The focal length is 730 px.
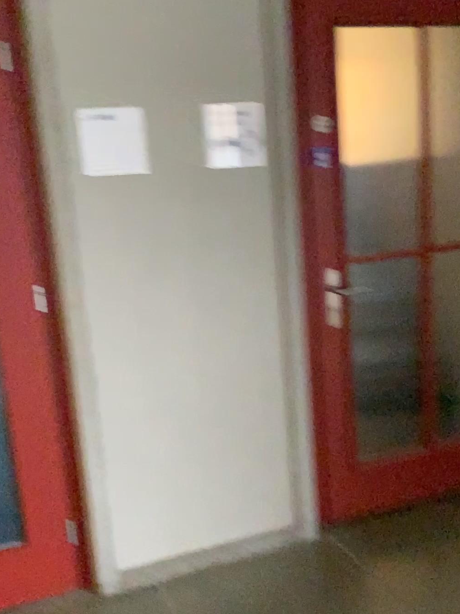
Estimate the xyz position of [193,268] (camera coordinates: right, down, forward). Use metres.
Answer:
(-0.13, -0.14, 2.65)

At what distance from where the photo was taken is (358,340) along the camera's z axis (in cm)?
307

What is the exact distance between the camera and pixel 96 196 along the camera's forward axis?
2488 millimetres

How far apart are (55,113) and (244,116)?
2.17ft

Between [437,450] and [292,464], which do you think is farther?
[437,450]

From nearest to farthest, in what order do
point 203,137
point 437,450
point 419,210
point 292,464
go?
point 203,137
point 292,464
point 437,450
point 419,210

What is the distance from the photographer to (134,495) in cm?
269

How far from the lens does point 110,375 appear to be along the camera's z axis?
2.59 metres

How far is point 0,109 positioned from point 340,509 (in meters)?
2.04

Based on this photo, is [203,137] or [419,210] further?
[419,210]

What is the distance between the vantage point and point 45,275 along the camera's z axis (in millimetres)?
2532

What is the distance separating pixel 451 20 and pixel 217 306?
1.49 m

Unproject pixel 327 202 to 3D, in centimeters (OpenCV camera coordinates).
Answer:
(38, -40, 285)

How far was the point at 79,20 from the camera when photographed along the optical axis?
2392 millimetres

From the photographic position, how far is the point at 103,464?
2.62 metres

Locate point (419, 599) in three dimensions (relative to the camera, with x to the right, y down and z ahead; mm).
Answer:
(647, 992, 2430)

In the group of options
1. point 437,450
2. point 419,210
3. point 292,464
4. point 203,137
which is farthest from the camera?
point 419,210

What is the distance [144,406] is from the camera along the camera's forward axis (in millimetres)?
2650

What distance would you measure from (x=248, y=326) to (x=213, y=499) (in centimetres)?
69

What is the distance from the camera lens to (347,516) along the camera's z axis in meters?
3.06

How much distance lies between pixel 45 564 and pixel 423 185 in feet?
7.68

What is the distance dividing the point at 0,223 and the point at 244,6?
113cm
